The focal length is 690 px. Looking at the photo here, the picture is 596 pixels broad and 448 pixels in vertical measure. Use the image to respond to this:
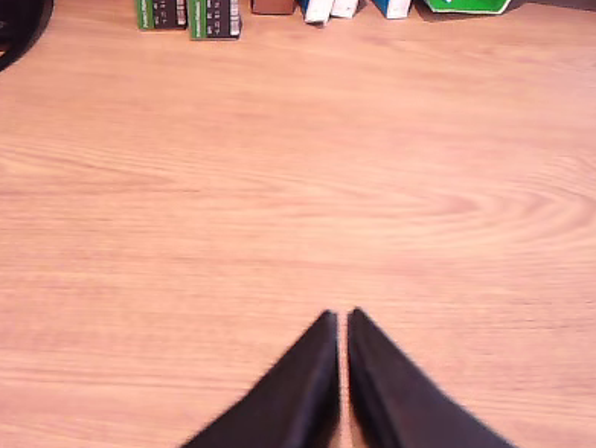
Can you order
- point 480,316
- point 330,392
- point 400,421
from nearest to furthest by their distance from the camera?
point 400,421
point 330,392
point 480,316

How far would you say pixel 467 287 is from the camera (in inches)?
11.38

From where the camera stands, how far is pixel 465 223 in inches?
12.56

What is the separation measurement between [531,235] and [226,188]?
0.144 meters

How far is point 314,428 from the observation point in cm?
10.0

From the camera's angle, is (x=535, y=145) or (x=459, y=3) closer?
(x=535, y=145)

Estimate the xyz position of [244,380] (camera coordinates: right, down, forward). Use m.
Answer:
(-0.019, 0.055, 0.249)

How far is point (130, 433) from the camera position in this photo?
0.232 meters

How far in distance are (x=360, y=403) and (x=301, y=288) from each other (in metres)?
0.175

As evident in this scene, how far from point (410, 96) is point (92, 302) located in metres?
0.220

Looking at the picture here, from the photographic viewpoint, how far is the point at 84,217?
305 mm

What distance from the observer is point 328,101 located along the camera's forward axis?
388mm

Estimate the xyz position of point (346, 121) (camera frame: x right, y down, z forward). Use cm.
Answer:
(2.7, -5.7, 37.5)

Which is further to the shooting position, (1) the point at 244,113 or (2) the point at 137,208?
(1) the point at 244,113

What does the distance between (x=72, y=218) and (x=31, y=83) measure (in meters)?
0.117

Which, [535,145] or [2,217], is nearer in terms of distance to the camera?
[2,217]

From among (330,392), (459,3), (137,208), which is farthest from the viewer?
(459,3)

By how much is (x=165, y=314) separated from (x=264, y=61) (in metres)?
0.201

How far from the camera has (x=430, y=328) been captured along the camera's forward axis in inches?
10.70

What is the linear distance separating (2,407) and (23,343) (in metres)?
0.026

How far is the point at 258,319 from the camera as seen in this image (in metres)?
0.269

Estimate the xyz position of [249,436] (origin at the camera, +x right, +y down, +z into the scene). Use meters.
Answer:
(-0.006, 0.026, 0.088)

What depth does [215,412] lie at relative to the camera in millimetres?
240
